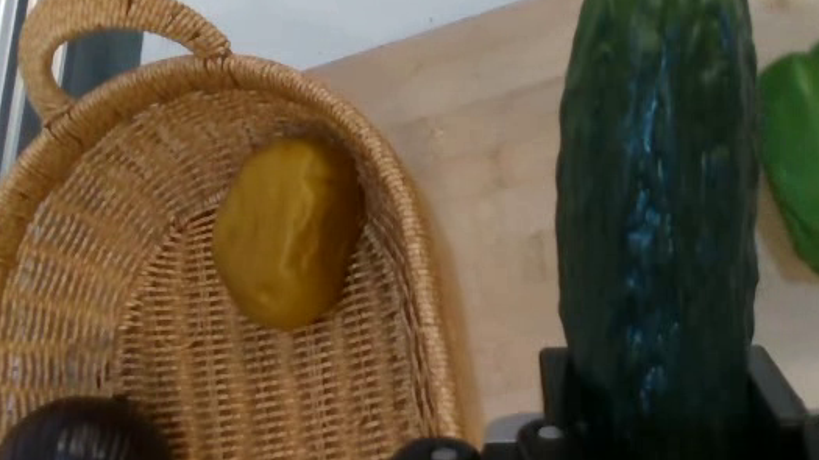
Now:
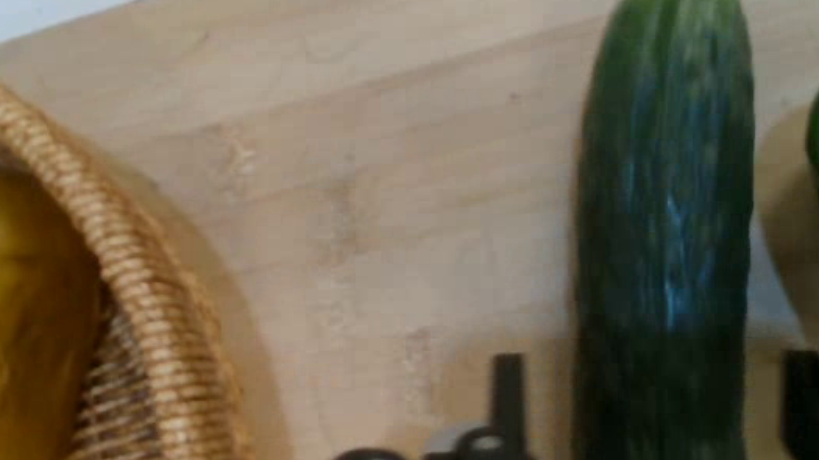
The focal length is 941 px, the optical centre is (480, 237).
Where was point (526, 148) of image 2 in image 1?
hidden
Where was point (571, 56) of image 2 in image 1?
hidden
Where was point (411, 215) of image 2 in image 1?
[533, 167]
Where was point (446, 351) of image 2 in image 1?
[552, 244]
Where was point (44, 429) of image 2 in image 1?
[331, 279]
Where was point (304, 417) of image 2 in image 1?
[470, 282]
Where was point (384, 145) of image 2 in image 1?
[519, 127]
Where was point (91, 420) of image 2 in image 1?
[351, 282]
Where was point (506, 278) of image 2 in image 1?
hidden
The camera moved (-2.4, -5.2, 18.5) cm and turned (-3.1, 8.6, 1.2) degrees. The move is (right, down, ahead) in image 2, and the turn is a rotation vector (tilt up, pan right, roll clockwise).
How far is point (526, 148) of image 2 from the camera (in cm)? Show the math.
Match in image 1: hidden, so can't triangulate
Depth ≈ 25.7 cm
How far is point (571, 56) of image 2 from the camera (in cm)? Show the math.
Match in image 1: hidden, so can't triangulate
Depth ≈ 25.7 cm
